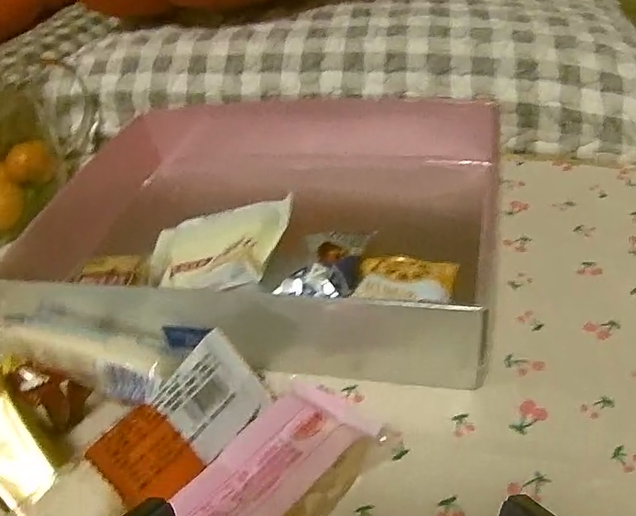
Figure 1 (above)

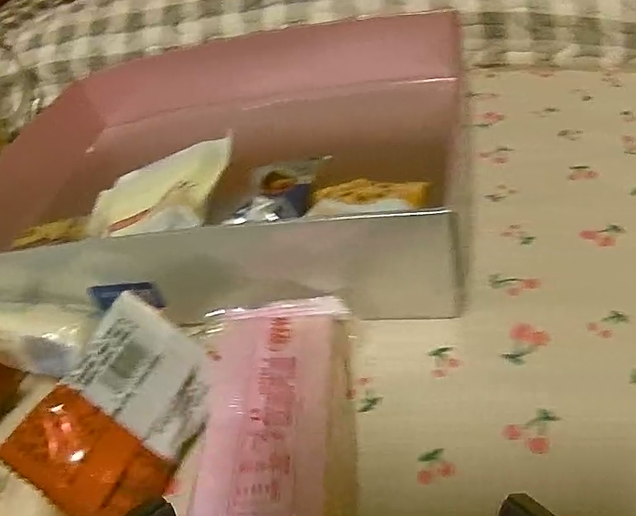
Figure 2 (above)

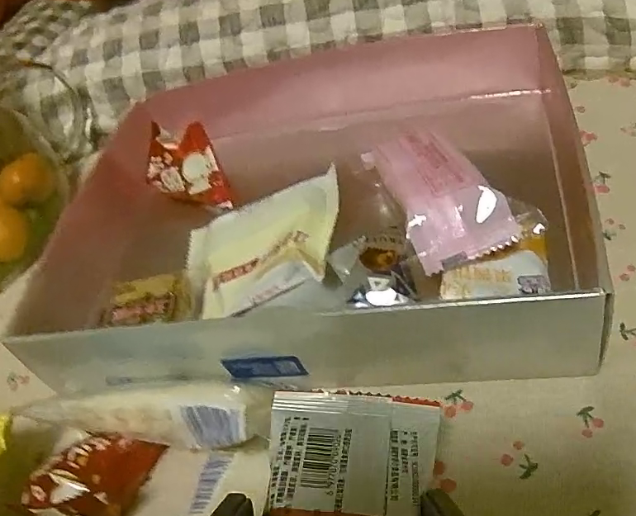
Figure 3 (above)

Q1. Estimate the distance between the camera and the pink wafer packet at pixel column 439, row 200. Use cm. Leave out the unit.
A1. 23.1

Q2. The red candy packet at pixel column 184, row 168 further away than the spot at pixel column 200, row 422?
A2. Yes.

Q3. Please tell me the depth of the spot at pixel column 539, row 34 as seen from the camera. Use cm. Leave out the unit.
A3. 30.3

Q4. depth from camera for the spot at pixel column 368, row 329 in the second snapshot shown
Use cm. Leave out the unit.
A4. 21.3

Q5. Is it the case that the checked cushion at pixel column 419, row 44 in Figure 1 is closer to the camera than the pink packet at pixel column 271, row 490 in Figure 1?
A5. No.

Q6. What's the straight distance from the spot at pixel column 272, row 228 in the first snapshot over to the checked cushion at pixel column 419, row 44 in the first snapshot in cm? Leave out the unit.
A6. 20.0

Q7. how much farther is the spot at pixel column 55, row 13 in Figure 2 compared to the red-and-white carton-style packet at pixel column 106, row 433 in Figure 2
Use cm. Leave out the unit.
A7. 28.4

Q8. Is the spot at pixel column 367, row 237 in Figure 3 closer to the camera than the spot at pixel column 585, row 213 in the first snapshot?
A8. Yes.

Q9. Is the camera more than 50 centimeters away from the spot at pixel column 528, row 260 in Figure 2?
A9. No.

